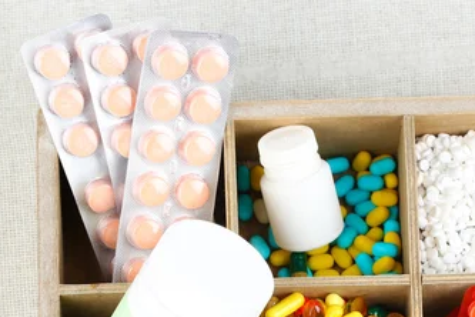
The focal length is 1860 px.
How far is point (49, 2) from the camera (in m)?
0.850
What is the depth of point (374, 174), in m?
0.796
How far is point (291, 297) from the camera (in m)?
0.760
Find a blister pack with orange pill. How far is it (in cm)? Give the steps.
Pixel: (76, 129)
Opposite edges: (53, 32), (107, 277)
Span in pixels = sqrt((107 - 53)^2 + (277 - 32)^2) = 251 px
Physical span ≈ 10.1 cm
Distance = focal length * physical span / span in pixels = 1860 * 10.1 / 251 = 74.8 cm
